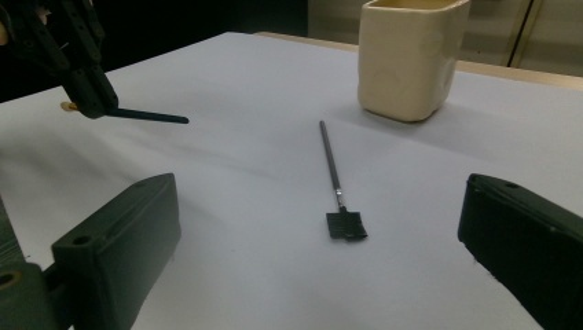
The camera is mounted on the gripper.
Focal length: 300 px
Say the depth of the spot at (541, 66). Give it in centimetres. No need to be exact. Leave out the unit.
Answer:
118
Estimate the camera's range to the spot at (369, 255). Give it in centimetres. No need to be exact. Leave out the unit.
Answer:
19
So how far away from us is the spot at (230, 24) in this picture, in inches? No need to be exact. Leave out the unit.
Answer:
43
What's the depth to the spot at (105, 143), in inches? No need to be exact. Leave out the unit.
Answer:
13
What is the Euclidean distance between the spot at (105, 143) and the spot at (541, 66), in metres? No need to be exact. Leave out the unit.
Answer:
1.52
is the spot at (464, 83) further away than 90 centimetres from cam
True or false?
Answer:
false
